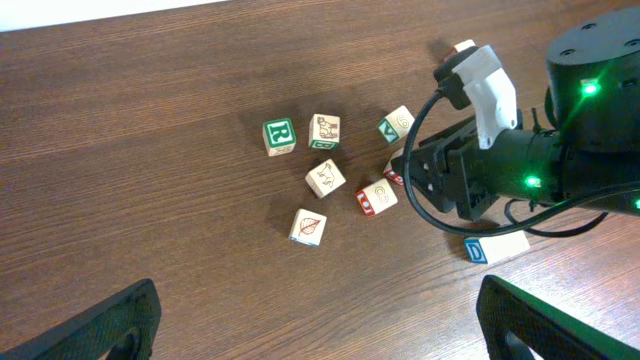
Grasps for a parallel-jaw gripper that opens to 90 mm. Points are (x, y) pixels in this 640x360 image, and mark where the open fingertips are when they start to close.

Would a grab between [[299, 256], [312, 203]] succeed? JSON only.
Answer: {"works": true}

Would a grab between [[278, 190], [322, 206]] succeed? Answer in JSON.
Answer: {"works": false, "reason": "slips"}

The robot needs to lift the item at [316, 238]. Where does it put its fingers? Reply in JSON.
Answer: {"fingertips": [[281, 222], [327, 236]]}

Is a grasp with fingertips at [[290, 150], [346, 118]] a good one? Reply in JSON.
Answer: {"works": false, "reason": "blocked"}

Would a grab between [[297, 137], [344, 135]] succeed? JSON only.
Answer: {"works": true}

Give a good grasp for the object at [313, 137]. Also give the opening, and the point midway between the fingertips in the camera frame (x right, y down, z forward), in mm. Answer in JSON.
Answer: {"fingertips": [[298, 134], [342, 137]], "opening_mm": 53, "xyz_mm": [0, -53, 383]}

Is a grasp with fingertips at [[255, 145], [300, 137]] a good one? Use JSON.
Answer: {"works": true}

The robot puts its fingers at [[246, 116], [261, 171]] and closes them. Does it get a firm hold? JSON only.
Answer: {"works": false, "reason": "slips"}

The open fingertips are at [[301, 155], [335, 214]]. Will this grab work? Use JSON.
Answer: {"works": true}

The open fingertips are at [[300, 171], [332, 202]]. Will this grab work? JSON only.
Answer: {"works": true}

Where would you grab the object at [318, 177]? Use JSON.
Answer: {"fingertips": [[303, 159], [340, 205]]}

